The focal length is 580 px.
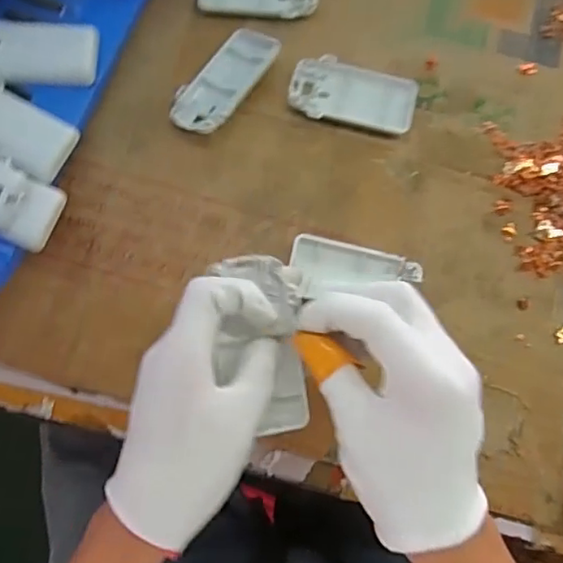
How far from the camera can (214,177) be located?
0.436 metres

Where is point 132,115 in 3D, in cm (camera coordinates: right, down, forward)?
(-11.6, -12.8, 43.6)

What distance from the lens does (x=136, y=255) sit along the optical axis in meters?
0.424

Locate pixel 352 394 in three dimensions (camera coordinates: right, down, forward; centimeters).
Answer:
(3.5, 5.5, 29.0)

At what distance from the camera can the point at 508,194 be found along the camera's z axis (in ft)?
1.470

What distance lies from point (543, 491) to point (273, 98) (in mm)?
345

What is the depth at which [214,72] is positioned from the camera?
0.435 metres

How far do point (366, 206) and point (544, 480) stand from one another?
0.750 ft

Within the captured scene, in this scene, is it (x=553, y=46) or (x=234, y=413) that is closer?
(x=234, y=413)

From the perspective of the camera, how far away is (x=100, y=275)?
0.421m

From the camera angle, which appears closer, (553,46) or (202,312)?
(202,312)

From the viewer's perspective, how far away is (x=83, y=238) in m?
0.422

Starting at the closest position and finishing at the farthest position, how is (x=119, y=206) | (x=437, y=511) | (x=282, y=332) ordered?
(x=437, y=511) → (x=282, y=332) → (x=119, y=206)

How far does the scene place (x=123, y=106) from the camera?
0.437m

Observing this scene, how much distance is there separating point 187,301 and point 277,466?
17.6 centimetres

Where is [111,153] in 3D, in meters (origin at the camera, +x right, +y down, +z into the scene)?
(-0.130, -0.098, 0.432)

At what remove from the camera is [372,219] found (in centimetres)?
44.0

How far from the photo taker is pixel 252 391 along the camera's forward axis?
0.301m

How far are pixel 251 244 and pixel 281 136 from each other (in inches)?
3.46

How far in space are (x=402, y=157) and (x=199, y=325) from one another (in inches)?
9.48

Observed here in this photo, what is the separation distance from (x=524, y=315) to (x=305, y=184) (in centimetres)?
18.8

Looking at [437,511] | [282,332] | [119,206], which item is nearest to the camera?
[437,511]
